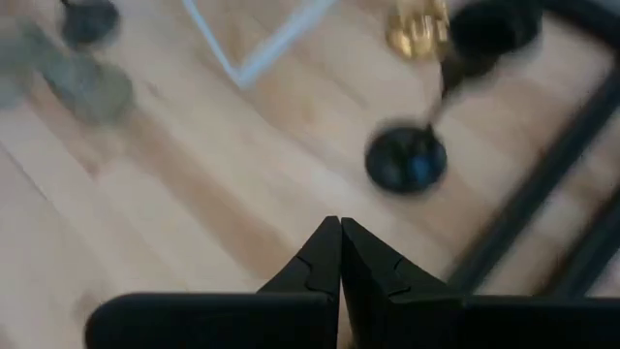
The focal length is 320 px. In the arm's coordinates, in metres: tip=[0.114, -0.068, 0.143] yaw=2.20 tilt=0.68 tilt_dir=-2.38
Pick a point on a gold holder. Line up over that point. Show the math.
Gold holder: at (418, 24)
Where the gripper would land: (342, 257)
Offset right in the image: about 0.078 m
Offset up in the image: about 0.212 m
Image right, in the arm's axes = (cos(yaw), sin(yaw)) = (cos(2.20), sin(2.20)) = (-0.589, 0.808)
Image up, in the arm's axes = (-sin(yaw), cos(yaw)) = (-0.808, -0.589)
Move = offset right * image right + offset up * image up = 0.078 * (-0.589, 0.808) + 0.212 * (-0.808, -0.589) = (-0.217, -0.062) m
New position = tip + move = (0.114, -0.068) + (-0.217, -0.062) = (-0.103, -0.130) m
Distance to move = sqrt((-0.217)^2 + (-0.062)^2) = 0.226 m
Lined up before moving (within 0.02 m)? 0.226 >= 0.02, so no
